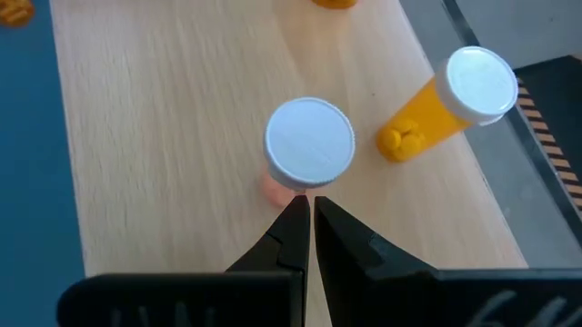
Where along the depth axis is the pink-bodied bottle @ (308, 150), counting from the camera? 8.4 centimetres.
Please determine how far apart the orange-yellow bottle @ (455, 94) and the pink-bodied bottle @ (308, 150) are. 5.5 centimetres.
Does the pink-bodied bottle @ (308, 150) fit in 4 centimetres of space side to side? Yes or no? Yes.
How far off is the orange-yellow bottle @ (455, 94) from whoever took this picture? 9.8 centimetres.
